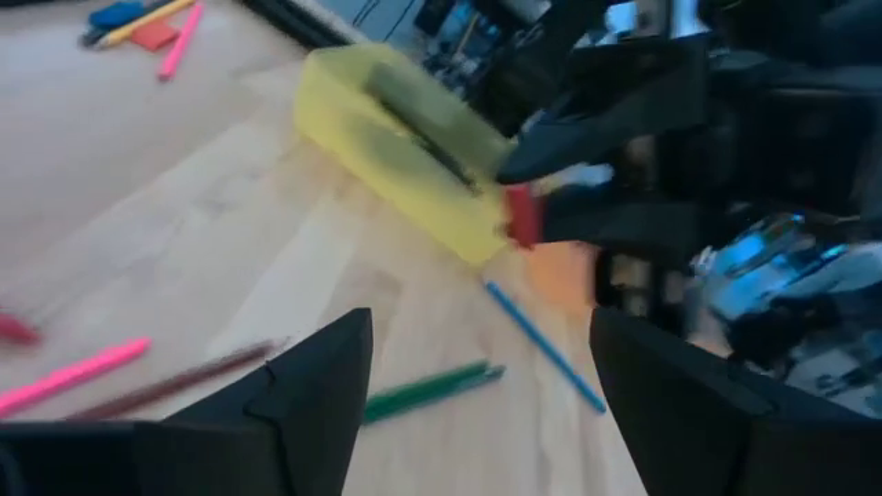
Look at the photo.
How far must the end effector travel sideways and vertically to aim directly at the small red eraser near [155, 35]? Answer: 26.5 cm to the left and 10.2 cm up, then it's aligned.
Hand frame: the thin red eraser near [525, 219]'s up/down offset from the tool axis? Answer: Nudge it 1.4 cm up.
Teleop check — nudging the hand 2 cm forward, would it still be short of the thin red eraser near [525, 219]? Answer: yes
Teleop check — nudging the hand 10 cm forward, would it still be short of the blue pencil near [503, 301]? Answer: yes
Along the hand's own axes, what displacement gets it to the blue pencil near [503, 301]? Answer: The TCP reaches the blue pencil near [503, 301] after a tool-frame translation of 4.6 cm to the right, 13.7 cm down and 29.4 cm forward.
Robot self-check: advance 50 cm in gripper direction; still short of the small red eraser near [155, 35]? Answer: no
